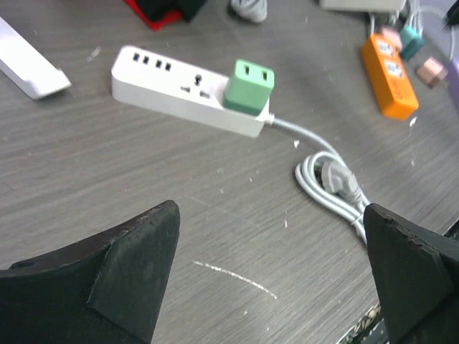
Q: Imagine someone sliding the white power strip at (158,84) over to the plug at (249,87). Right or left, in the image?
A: right
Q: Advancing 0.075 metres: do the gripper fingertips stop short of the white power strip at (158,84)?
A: yes
